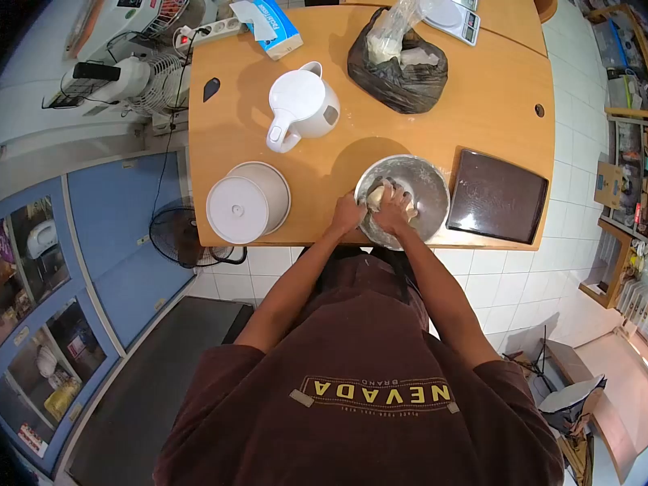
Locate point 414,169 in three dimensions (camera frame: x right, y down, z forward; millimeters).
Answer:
(234, -196, 605)

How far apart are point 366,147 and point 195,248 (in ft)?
3.624

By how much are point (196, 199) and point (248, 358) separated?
0.567 m

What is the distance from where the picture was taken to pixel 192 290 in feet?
5.036

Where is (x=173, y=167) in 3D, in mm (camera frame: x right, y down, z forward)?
(-952, -482, 1315)

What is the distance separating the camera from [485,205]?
63.5 centimetres

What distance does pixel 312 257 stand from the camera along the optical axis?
47.9 cm

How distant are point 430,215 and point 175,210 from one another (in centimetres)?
119.2

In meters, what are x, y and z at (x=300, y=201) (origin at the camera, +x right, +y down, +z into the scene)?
(-0.064, -0.113, 0.674)

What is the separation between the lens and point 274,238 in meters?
0.700

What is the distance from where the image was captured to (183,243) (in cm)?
123.4

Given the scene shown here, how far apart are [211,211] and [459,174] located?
66.6cm

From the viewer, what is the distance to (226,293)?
5.716 feet

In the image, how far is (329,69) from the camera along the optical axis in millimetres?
541

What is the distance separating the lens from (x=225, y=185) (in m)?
0.556

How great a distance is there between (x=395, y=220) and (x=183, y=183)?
1352 mm

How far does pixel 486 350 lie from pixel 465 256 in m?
1.340

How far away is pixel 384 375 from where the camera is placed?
0.808 feet
